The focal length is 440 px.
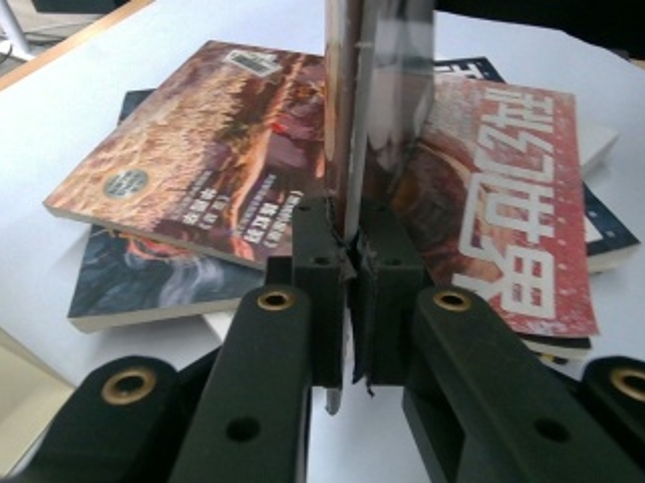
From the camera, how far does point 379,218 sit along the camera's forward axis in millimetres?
108

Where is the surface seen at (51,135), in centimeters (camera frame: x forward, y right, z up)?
(31.1, -19.8, 7.7)

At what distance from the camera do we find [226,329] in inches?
7.46

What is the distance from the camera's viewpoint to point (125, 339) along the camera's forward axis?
206 mm

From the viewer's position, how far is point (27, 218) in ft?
0.85

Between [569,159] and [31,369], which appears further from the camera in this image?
[569,159]

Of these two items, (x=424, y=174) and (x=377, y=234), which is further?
(x=424, y=174)

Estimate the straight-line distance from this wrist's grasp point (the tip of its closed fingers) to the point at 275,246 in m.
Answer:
0.09

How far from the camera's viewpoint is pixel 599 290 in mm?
223

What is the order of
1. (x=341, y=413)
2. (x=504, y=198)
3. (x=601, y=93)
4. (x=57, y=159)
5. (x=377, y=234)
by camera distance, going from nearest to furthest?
(x=377, y=234) → (x=341, y=413) → (x=504, y=198) → (x=57, y=159) → (x=601, y=93)

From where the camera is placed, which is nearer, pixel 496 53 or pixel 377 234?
pixel 377 234

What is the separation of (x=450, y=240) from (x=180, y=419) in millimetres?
165

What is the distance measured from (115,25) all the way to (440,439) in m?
0.49

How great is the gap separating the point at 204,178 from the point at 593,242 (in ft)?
0.64

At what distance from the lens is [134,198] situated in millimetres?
222

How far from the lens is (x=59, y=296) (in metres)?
0.22

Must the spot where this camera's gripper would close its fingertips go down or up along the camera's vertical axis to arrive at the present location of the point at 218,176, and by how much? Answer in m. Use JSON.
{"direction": "up", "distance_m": 0.037}

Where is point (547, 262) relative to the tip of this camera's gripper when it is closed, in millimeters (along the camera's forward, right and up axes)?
(83, 93, -8)

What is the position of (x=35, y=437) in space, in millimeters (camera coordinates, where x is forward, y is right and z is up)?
(177, -119, -82)

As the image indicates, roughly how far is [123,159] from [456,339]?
22.7 centimetres

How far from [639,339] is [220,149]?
230mm

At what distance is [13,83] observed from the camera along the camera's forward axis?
0.40 meters

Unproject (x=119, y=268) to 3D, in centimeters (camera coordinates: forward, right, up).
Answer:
(20.1, -9.5, -1.3)

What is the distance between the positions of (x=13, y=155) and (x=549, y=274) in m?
0.34

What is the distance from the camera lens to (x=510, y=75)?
0.35m

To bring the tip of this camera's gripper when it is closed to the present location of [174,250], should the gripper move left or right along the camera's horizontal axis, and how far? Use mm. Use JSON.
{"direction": "left", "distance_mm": 78}

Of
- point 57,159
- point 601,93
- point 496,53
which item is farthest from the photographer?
point 496,53
